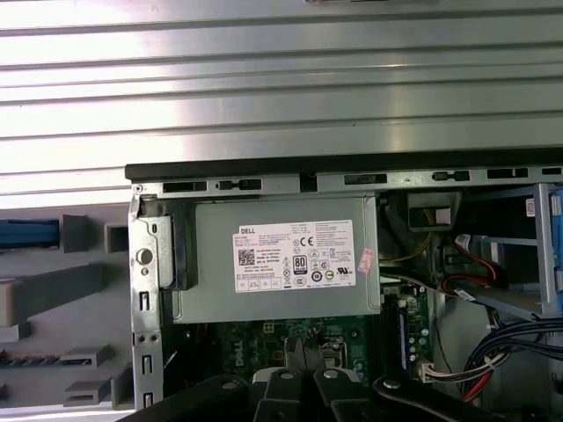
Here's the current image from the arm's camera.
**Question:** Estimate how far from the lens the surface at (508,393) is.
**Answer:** around 379 millimetres

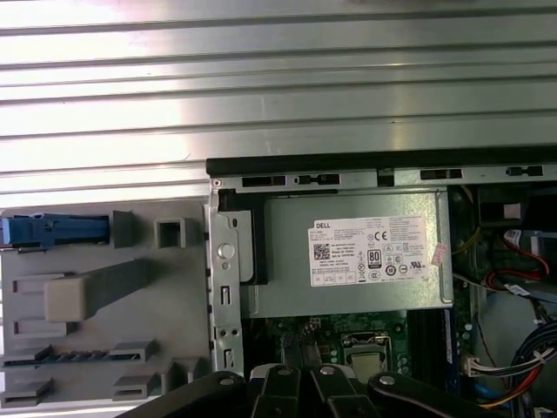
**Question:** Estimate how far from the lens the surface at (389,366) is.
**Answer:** around 355 millimetres

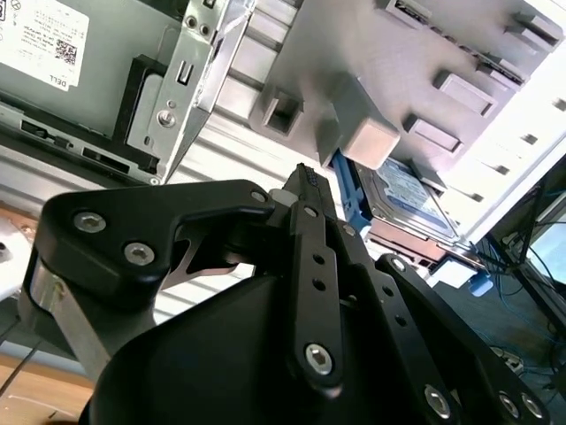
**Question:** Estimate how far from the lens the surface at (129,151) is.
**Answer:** around 198 millimetres

